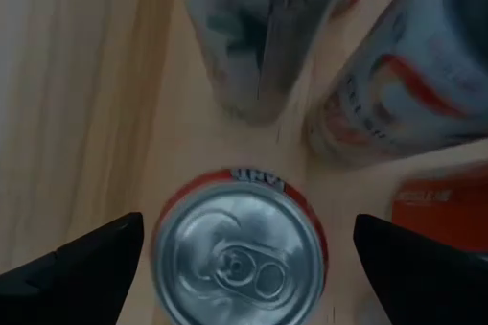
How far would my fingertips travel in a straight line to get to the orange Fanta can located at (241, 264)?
1.6 cm
